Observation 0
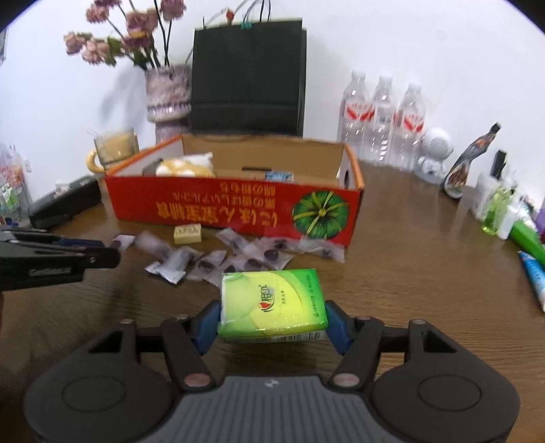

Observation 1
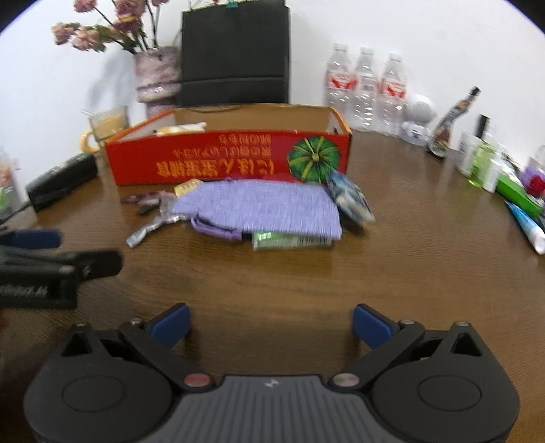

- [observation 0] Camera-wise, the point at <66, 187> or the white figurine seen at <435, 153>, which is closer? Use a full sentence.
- Of the point at <66, 187> and the white figurine seen at <435, 153>, the camera is closer to the point at <66, 187>.
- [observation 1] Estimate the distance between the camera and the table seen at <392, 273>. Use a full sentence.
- The range from the camera to the table seen at <392, 273> is 18.8cm.
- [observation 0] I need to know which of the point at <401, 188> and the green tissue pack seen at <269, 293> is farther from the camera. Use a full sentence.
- Looking at the point at <401, 188> and the green tissue pack seen at <269, 293>, the one further back is the point at <401, 188>.
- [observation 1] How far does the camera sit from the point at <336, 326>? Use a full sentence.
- In camera coordinates, the point at <336, 326> has a depth of 15.2cm.
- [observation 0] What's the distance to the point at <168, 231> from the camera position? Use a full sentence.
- The distance between the lens and the point at <168, 231> is 29.6cm.
